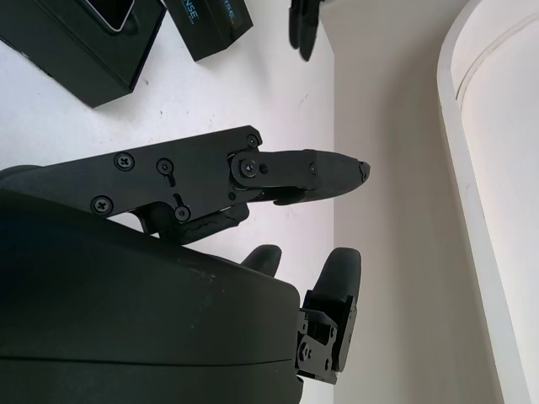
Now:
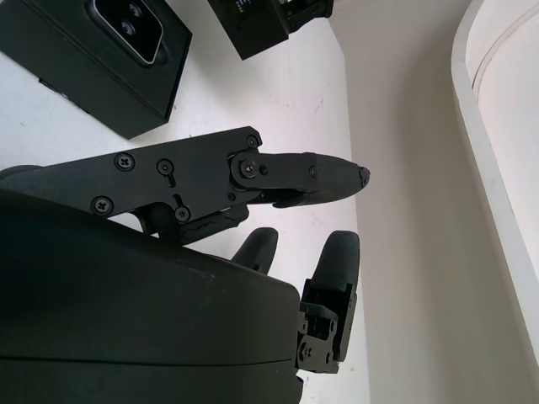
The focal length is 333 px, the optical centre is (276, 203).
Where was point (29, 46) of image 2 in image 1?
out of view
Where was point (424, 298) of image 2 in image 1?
[394, 297]
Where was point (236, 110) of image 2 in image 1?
[214, 94]
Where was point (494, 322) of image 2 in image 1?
[459, 324]
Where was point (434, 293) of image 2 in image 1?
[405, 293]
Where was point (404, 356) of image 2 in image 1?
[371, 353]
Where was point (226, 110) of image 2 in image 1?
[204, 93]
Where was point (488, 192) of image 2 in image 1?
[463, 197]
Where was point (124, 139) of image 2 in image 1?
[88, 107]
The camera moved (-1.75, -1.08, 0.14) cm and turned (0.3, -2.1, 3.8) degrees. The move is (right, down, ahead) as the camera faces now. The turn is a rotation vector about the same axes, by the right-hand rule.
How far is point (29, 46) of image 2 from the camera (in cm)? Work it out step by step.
In image 1: out of view, so can't triangulate
Depth ≈ 15.7 cm
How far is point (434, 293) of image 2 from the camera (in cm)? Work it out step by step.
In image 1: (405, 293)
Lens distortion: small
With the camera's turn undone = (405, 293) rotated by (-0.3, 2.1, -3.8) degrees = (425, 287)
Parallax in x = 425 - 434 = -9 px, too small to triangulate
Depth ≈ 58.6 cm
